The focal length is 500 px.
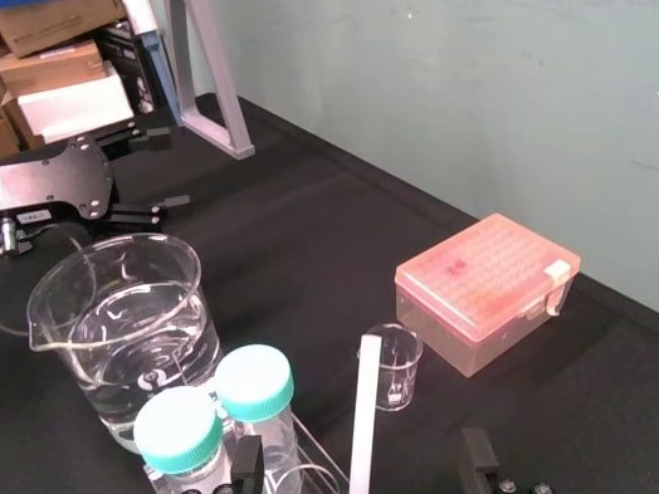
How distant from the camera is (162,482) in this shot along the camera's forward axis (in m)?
0.231

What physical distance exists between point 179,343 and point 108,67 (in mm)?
1681

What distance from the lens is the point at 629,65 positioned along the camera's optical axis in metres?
0.593

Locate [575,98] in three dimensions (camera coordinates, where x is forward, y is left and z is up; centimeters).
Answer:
(66.1, -32.6, 19.6)

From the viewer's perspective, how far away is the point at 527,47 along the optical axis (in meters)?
0.684

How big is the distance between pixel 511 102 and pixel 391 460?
602 mm

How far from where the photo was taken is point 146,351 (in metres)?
0.256

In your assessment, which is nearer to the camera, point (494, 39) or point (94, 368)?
point (94, 368)

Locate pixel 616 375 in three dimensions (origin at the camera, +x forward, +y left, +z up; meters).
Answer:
(0.346, -0.206, -0.092)

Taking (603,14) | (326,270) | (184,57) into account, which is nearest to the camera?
(326,270)

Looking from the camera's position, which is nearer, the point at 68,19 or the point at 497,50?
the point at 497,50

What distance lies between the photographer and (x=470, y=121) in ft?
2.675

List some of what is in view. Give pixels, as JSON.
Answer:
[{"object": "stirring rod", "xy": [360, 444]}]

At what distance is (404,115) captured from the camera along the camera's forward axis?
932 mm

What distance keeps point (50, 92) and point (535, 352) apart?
5.423 ft

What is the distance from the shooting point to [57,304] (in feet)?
0.932

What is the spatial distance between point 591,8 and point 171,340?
619mm

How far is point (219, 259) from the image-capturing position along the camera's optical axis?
48.4 centimetres
